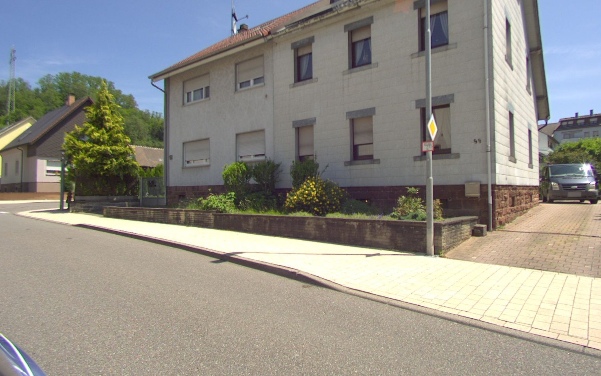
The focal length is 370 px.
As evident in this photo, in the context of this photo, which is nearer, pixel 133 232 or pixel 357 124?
pixel 133 232

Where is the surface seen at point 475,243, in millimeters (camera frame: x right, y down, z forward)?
(4040, 1234, 8358)

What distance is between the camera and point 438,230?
7346 mm

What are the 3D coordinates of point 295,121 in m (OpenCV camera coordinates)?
(-0.17, -2.47, 14.00)

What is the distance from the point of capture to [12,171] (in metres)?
39.2

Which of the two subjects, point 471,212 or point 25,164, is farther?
point 25,164

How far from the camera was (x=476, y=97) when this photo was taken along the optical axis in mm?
9808

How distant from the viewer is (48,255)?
27.0 feet

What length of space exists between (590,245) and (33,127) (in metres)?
52.7

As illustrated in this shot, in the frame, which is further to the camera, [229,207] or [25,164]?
[25,164]

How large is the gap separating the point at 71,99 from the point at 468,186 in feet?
138

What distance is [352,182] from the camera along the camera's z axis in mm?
12367

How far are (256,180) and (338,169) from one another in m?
3.08

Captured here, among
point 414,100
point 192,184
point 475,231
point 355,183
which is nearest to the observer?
point 475,231

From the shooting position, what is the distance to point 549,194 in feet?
57.0

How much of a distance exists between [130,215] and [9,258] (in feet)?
24.7

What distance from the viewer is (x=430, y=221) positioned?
25.1 feet

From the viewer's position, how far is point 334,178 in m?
12.9

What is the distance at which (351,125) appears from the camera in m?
12.5

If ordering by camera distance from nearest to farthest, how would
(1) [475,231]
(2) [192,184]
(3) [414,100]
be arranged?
(1) [475,231] → (3) [414,100] → (2) [192,184]

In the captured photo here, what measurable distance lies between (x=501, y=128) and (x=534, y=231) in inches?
114

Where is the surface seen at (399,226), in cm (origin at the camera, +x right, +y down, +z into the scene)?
(216, 82, 793)

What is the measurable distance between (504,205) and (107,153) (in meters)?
19.0
